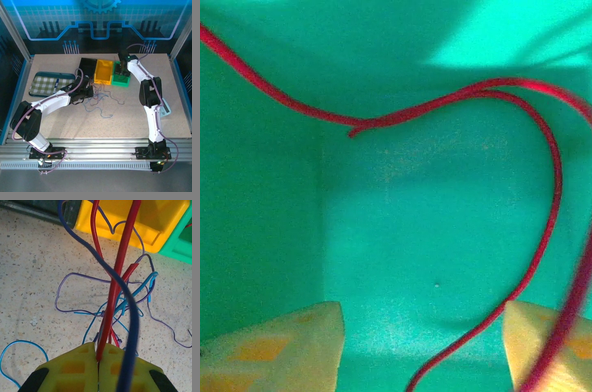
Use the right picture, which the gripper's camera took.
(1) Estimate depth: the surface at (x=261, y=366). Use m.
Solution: 0.061 m
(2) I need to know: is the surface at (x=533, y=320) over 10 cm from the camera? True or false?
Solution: False
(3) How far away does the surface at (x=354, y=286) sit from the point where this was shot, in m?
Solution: 0.152 m
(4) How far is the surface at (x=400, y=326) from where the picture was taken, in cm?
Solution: 14.9 cm
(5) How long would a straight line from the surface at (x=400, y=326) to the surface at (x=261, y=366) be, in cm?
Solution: 9.7 cm
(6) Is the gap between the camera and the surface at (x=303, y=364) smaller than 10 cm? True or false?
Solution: True
